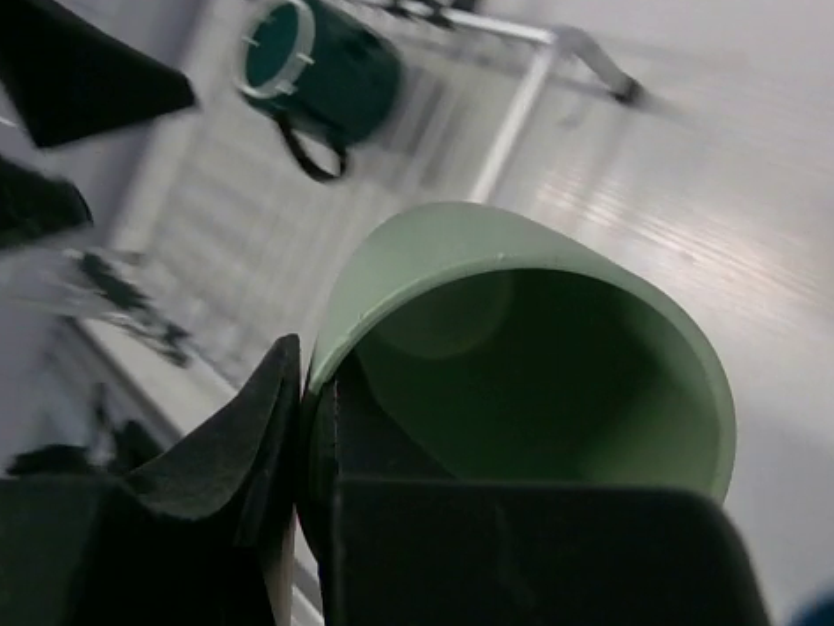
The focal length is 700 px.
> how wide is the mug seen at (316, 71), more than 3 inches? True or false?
True.
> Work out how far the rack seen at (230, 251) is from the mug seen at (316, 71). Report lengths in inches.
9.8 inches.
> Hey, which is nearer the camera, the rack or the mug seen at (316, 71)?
The mug.
